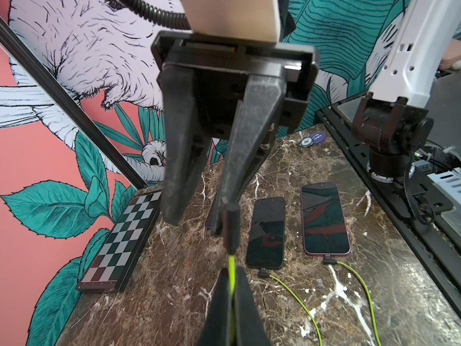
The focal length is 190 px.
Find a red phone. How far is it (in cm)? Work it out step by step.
Position in the image: (324, 227)
Edges: (318, 183), (328, 254)
Span in pixels = sqrt((328 - 318)^2 + (254 - 183)^2) = 72 px
True span ≈ 14.4 cm
Depth = focal length * true span / span in pixels = 190 * 14.4 / 72 = 38.0 cm
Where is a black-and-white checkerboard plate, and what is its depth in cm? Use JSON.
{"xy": [107, 275], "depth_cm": 46.2}
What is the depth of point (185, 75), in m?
0.10
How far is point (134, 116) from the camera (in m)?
0.67
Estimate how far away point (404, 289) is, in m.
0.26
